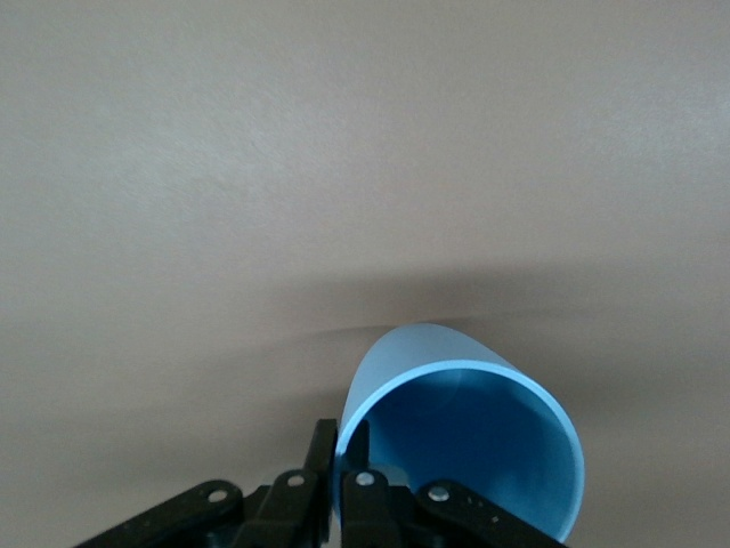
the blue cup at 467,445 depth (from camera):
218 millimetres.
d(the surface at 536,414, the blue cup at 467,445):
58 millimetres.
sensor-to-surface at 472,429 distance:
223 millimetres.
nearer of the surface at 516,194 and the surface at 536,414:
The surface at 536,414.
